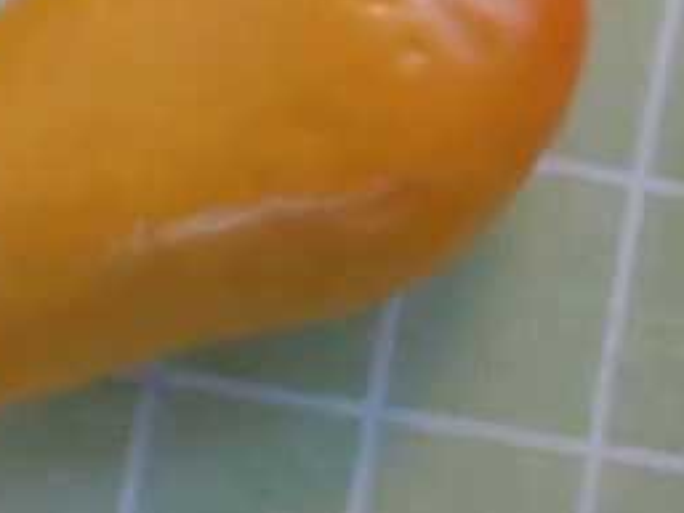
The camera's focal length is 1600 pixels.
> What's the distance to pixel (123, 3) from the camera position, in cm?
It's roughly 24.4 centimeters from the lens.
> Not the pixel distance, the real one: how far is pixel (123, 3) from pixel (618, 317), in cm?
Around 10.7 centimeters.
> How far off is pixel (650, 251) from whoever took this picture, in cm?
29.0 centimeters, roughly.
